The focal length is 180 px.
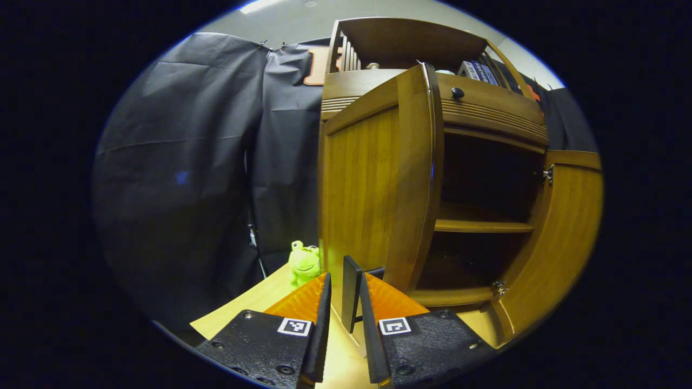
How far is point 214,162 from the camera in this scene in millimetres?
430

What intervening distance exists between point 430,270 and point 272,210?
659mm

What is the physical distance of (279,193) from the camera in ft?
2.173

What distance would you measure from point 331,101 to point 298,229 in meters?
0.619

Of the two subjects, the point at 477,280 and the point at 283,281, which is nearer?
the point at 477,280

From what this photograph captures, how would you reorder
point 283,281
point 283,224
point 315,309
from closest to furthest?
point 315,309, point 283,281, point 283,224

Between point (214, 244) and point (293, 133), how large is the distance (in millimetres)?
591

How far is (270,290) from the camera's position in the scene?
476mm

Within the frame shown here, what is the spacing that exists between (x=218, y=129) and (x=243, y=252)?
1.931 ft

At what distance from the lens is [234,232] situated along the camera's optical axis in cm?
59.4

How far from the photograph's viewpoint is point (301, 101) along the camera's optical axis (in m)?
0.615

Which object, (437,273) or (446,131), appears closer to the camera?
(446,131)

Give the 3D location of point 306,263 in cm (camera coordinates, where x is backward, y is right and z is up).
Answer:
(-48.1, -12.3, -23.0)

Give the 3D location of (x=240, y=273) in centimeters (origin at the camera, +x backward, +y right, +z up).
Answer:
(-62.8, -49.8, -40.7)

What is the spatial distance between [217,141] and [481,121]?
706 mm

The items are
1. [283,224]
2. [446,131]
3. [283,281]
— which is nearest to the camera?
[446,131]

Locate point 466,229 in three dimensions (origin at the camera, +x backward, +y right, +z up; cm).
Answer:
(-27.6, 23.6, -7.4)

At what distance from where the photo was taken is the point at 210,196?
1.451ft

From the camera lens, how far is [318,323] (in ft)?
0.213

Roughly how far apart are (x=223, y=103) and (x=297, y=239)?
728mm

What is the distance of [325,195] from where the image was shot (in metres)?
0.343

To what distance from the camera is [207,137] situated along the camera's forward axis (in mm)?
386

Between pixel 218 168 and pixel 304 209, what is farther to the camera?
pixel 304 209
